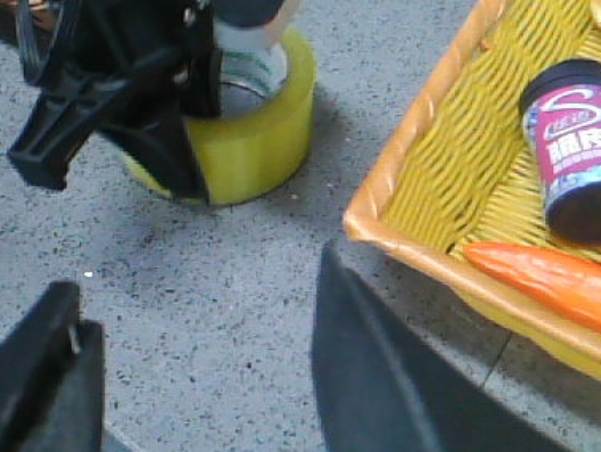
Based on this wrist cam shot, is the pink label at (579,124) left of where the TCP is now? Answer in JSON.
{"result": false}
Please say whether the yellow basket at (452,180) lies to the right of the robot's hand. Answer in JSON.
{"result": true}
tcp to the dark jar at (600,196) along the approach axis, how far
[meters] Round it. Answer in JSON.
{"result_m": 0.21}
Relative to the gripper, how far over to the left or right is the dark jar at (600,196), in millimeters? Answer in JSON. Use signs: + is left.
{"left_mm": -173}
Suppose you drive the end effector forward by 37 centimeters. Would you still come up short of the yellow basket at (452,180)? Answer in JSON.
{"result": false}
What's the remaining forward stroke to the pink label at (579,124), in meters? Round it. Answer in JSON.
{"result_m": 0.24}
